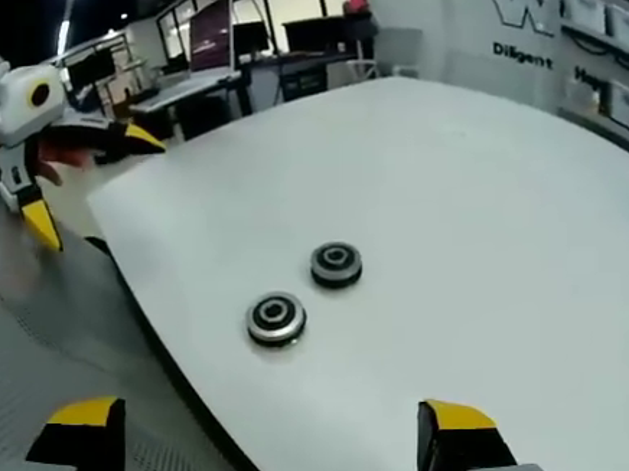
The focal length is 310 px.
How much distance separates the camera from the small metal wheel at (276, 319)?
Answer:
The camera is 20.9 cm from the small metal wheel at (276, 319).
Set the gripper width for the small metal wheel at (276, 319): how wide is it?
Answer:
I'd say 4.1 cm.
